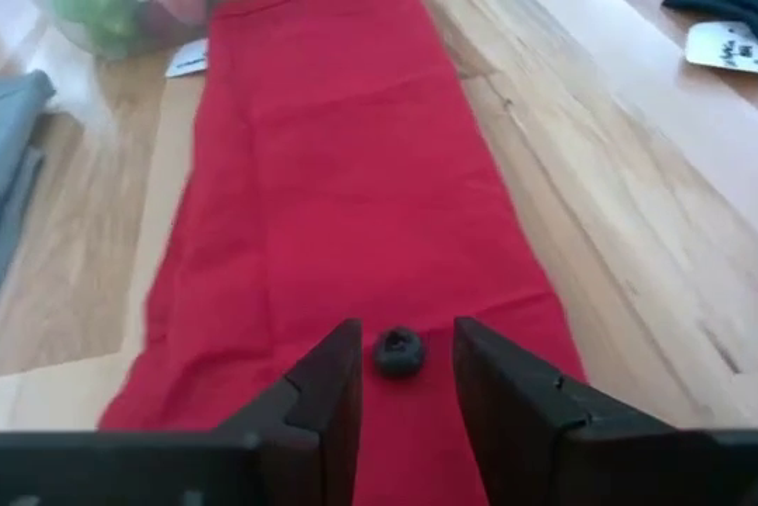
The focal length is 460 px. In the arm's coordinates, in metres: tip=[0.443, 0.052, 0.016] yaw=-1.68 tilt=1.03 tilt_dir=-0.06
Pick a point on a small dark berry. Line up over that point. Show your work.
Small dark berry: at (399, 349)
Going straight down, the gripper lands at: (409, 369)
Offset right in the image ≈ -0.003 m
Offset up in the image ≈ 0.007 m
Image right, in the arm's axes = (cos(yaw), sin(yaw)) = (cos(-1.68), sin(-1.68)) = (-0.109, -0.994)
Image up, in the arm's axes = (-sin(yaw), cos(yaw)) = (0.994, -0.109)
Move = offset right × image right + offset up × image up = -0.003 × (-0.109, -0.994) + 0.007 × (0.994, -0.109) = (0.007, 0.002) m
Target = tip + move = (0.443, 0.052) + (0.007, 0.002) = (0.450, 0.054) m
Length of the move = √(0.007² + 0.002²) = 0.007 m
Already lined up (within 0.02 m)? 0.007 < 0.02, so yes
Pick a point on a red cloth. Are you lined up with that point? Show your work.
Red cloth: at (337, 211)
Going straight down, the gripper lands at: (409, 369)
Offset right in the image ≈ -0.023 m
Offset up in the image ≈ 0.064 m
Image right, in the arm's axes = (cos(yaw), sin(yaw)) = (cos(-1.68), sin(-1.68)) = (-0.109, -0.994)
Image up, in the arm's axes = (-sin(yaw), cos(yaw)) = (0.994, -0.109)
Move = offset right × image right + offset up × image up = -0.023 × (-0.109, -0.994) + 0.064 × (0.994, -0.109) = (0.066, 0.016) m
Target = tip + move = (0.443, 0.052) + (0.066, 0.016) = (0.509, 0.068) m
Length of the move = √(0.066² + 0.016²) = 0.068 m
Lined up (within 0.02 m)? 0.068 ≥ 0.02, so no
